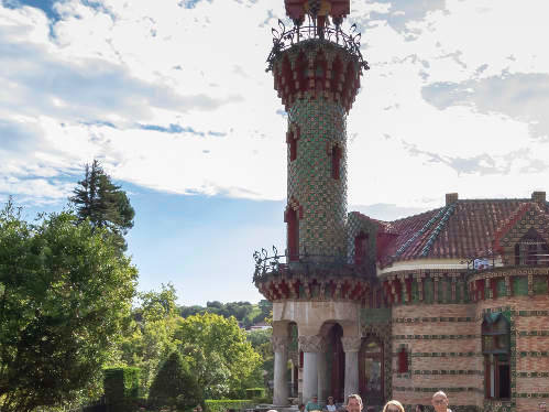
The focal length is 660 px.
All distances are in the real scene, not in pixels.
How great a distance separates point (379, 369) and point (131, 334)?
31.7 feet

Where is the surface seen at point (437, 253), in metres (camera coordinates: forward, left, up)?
(23.79, -5.99, -1.75)

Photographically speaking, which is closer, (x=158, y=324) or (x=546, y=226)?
(x=546, y=226)

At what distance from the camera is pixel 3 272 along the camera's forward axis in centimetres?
1839

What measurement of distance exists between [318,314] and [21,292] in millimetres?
10604

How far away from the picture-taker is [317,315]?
2464cm

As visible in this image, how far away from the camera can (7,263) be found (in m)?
18.7

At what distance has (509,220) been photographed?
22.3 meters

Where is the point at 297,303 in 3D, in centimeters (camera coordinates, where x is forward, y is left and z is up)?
(2484, -90, -366)

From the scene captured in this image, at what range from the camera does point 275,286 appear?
25.1 meters

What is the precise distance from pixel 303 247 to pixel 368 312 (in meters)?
3.75

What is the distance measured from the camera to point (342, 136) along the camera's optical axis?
2662cm

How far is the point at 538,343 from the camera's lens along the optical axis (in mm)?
20203

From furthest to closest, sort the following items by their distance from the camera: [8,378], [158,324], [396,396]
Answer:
[158,324] > [396,396] > [8,378]

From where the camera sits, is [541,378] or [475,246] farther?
[475,246]

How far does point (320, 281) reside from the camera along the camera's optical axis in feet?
80.5

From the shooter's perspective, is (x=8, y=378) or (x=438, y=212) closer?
(x=8, y=378)

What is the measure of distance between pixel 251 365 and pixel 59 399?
2954 centimetres

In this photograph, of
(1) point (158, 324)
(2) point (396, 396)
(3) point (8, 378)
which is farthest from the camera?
(1) point (158, 324)

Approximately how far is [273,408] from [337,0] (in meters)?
16.4

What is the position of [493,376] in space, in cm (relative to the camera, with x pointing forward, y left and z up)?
(2146, -739, -574)

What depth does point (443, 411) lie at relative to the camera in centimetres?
902

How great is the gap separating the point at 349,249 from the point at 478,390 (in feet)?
23.9
